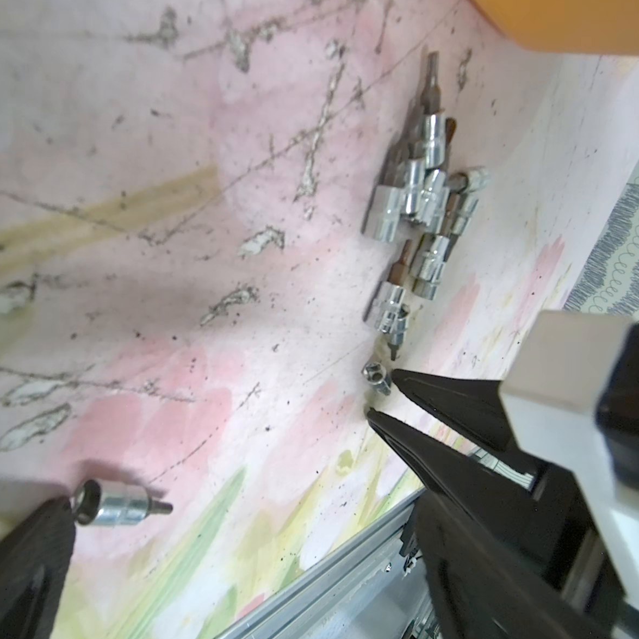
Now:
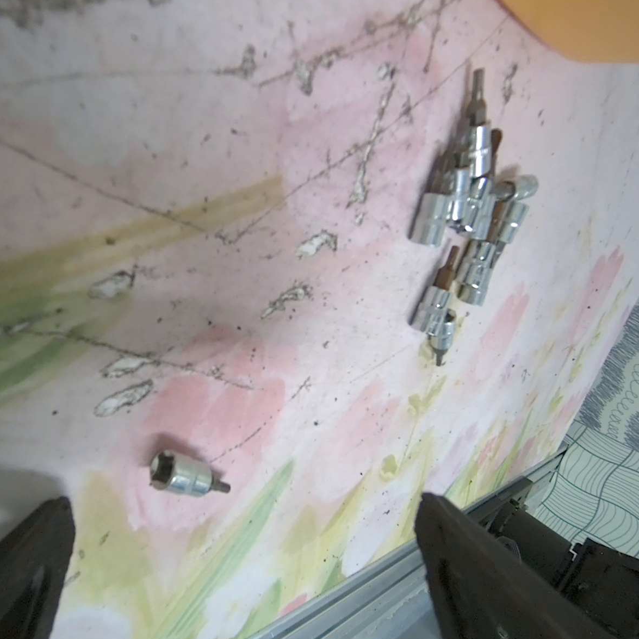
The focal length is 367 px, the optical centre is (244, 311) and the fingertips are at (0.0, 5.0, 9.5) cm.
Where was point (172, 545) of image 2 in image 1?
[109, 573]
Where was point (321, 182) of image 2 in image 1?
[264, 174]
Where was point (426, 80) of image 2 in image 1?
[378, 61]
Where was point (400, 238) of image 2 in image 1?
[353, 233]
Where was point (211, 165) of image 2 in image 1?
[127, 152]
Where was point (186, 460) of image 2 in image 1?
[116, 487]
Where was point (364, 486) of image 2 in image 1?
[320, 483]
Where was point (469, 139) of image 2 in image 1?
[423, 128]
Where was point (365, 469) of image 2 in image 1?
[321, 467]
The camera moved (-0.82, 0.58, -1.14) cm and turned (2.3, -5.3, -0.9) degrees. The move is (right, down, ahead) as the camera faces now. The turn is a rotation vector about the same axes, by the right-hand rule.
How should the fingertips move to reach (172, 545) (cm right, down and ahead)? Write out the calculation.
In image 1: (109, 573)
Lens distortion: small
With the camera's turn undone = (109, 573) rotated by (-2.3, 5.3, 0.9) degrees = (139, 586)
Disparity in y = 586 - 545 = 41 px
Pixels from centre = 586 - 311 = 275 px
Depth = (focal length * move down - pixels from centre * move ahead) / disparity = (367 * 0.58 - 275 * (-1.14)) / 41 = (212.86 - (-313.5)) / 41 = 526.36 / 41 = 12.8 cm
Right of the camera ~ -2.5 cm
Down from the camera ~ 7.6 cm
Offset = (right, down, depth) - fingertips = (-2.5, 7.6, 12.8) - (0.0, 5.0, 9.5) = (-2.5, 2.6, 3.3) cm
Is that point where the fingertips would close? no
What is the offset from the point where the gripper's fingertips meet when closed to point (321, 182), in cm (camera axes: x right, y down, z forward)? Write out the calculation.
In image 1: (264, 174)
Lens distortion: small
With the camera's turn undone = (264, 174) rotated by (-2.3, 5.3, 0.9) degrees = (300, 190)
Disparity in x = 300 - 321 = -21 px
Pixels from centre = 300 - 244 = 56 px
Depth = (focal length * move right - pixels from centre * move ahead) / disparity = (367 * (-0.82) - 56 * (-1.14)) / (-21) = (-300.94 - (-63.84)) / (-21) = -237.1 / (-21) = 11.3 cm
Right of the camera ~ 2.4 cm
Down from the camera ~ -3.7 cm
Offset = (right, down, depth) - fingertips = (2.4, -3.7, 11.3) - (0.0, 5.0, 9.5) = (2.4, -8.7, 1.8) cm
Is that point where the fingertips would close? no
